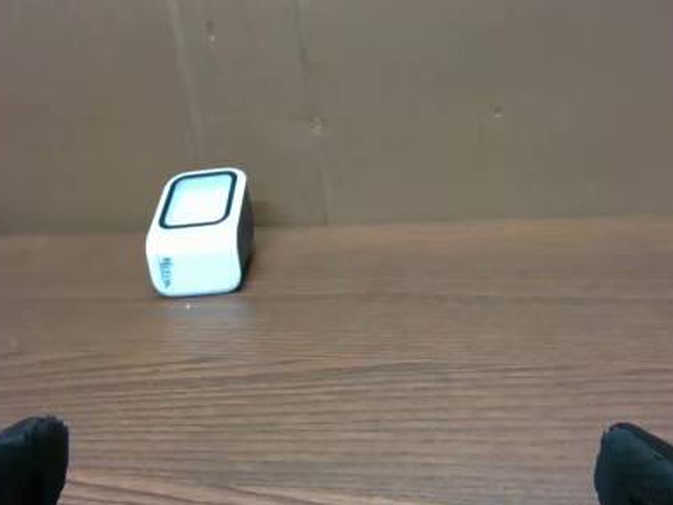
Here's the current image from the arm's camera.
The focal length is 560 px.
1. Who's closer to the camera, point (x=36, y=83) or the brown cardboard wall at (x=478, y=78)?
the brown cardboard wall at (x=478, y=78)
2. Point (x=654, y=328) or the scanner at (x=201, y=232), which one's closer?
point (x=654, y=328)
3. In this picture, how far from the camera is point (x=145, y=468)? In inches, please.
13.6 inches
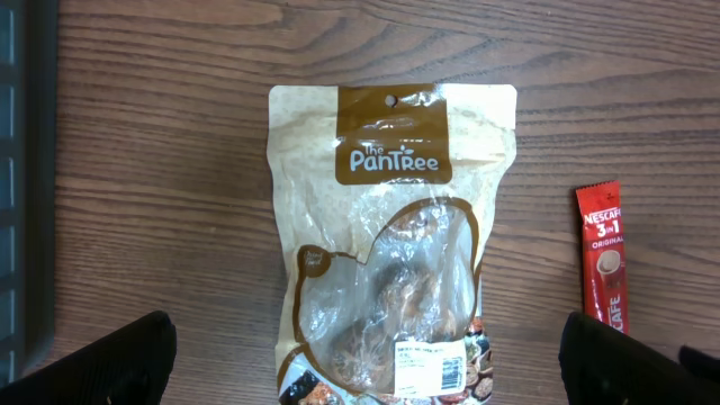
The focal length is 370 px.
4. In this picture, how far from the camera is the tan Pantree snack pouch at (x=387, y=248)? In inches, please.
8.9 inches
